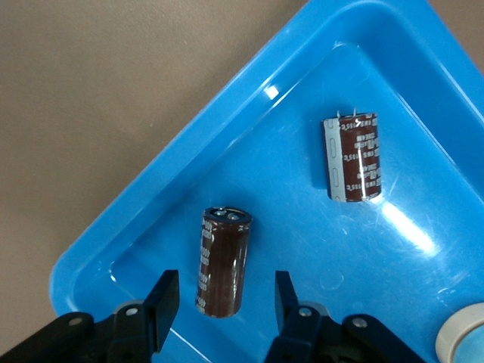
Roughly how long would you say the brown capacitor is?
6.7 cm
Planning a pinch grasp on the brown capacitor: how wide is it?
2.7 cm
